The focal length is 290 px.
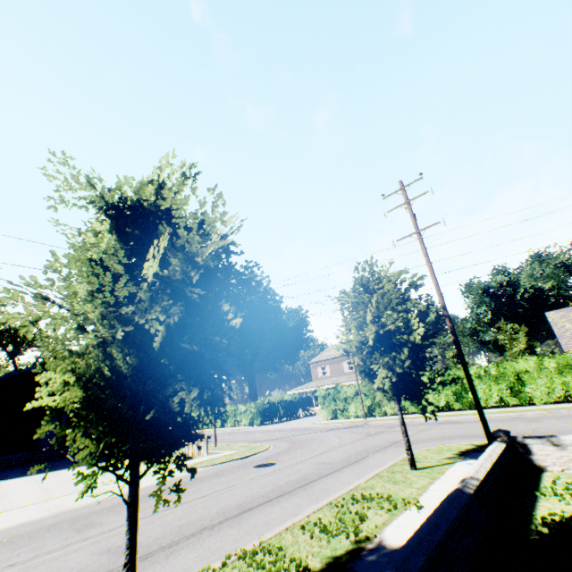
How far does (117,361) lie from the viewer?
3.84 meters

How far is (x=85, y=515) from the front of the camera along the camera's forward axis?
943 centimetres

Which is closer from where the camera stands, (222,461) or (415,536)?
(415,536)

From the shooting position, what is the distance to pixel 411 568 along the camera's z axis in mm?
3123

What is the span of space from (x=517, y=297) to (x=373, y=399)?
171 feet

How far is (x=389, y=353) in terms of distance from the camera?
30.3 ft

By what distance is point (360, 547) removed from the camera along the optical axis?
5047mm

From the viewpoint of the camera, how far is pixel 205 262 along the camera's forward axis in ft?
12.3

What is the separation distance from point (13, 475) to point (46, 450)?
3.41 meters

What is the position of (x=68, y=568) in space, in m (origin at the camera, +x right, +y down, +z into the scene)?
(-4.54, 5.90, 5.96)

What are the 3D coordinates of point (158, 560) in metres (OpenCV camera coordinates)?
(-2.58, 5.57, 5.80)

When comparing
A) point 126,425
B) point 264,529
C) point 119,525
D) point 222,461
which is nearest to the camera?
point 126,425

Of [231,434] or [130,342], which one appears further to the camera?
[231,434]

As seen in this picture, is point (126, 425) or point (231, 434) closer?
point (126, 425)

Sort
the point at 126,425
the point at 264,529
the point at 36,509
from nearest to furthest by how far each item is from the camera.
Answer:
1. the point at 126,425
2. the point at 264,529
3. the point at 36,509

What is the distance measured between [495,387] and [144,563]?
79.2 ft

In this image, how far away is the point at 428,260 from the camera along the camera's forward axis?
1279 cm

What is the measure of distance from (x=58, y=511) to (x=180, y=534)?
6803 millimetres

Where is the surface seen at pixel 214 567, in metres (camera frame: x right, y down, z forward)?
(-1.25, 4.89, 4.98)

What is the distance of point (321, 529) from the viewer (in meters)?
5.80

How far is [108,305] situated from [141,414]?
5.66ft

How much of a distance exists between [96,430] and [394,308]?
9149 millimetres

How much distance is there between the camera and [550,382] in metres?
19.3
